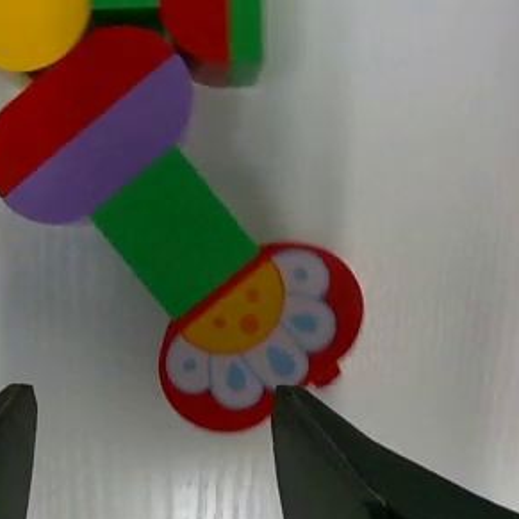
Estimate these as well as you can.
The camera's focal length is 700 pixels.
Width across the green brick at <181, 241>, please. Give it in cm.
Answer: Roughly 4 cm.
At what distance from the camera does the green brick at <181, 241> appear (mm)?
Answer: Roughly 196 mm.
